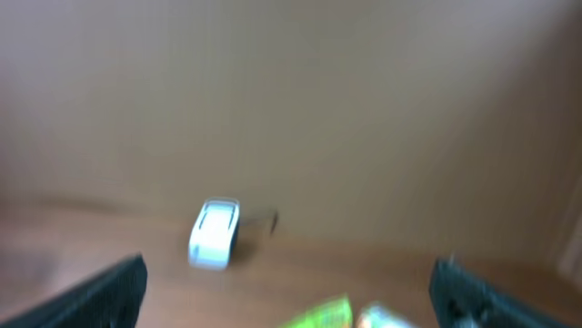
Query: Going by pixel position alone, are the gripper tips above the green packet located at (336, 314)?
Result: yes
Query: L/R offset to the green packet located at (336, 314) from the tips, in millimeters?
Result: 74 mm right
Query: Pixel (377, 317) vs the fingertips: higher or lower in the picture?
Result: lower
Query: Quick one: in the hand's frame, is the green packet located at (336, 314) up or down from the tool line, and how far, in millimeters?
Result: 331 mm down
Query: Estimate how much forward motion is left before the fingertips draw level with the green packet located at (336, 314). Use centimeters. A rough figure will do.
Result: 25 cm
